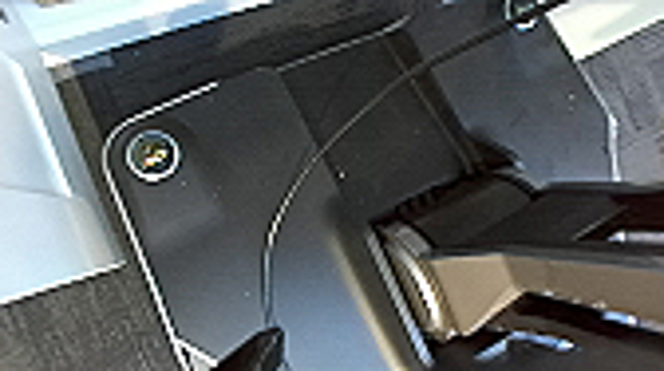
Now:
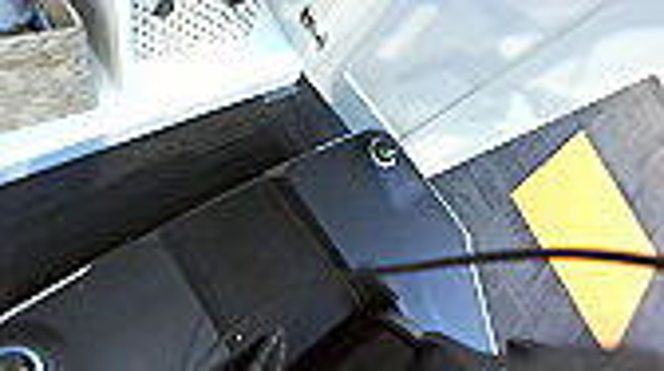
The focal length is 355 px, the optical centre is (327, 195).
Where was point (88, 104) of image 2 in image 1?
out of view
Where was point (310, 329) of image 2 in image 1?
[414, 182]
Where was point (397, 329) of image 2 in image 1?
[514, 179]
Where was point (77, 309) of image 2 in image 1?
[206, 117]
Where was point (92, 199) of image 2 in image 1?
[216, 61]
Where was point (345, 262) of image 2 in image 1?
[460, 123]
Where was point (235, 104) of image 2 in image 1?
out of view
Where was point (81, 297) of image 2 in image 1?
[210, 107]
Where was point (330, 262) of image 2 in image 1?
[442, 123]
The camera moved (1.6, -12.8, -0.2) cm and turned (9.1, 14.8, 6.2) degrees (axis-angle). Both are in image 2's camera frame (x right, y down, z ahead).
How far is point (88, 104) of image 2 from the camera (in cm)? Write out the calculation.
In image 1: out of view, so can't triangulate
Estimated depth ≈ 59.4 cm
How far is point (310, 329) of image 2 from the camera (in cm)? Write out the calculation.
In image 1: (414, 182)
Lens distortion: small
Corrected for the turn = (414, 182) rotated by (-9.1, -14.8, -6.2) degrees = (322, 234)
Disparity in y = 234 − 329 = -95 px
Pixels from centre = 234 − 195 = 39 px
Depth = (focal length × move down − pixels from centre × move ahead) ÷ disparity = (355 × (-12.8) − 39 × (-0.2)) ÷ (-95) = (-4544 − (-7.8)) ÷ (-95) = -4536.2 ÷ (-95) = 47.7 cm
